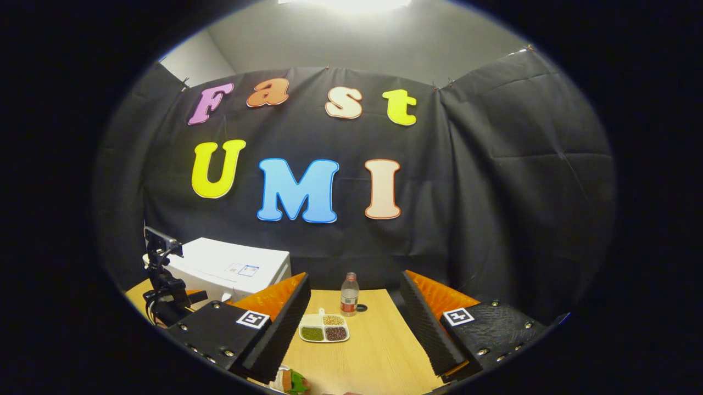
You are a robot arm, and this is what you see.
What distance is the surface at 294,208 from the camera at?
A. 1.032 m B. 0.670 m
B. 0.670 m
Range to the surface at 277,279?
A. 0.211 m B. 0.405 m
B. 0.405 m
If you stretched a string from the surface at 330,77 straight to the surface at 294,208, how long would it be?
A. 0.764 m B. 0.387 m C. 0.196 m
A. 0.764 m
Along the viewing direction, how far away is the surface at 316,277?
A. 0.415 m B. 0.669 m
B. 0.669 m
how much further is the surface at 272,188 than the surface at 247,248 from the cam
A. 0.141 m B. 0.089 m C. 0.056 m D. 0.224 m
A. 0.141 m
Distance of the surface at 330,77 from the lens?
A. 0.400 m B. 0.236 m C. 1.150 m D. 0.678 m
D. 0.678 m
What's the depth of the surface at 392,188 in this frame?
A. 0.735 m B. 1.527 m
A. 0.735 m
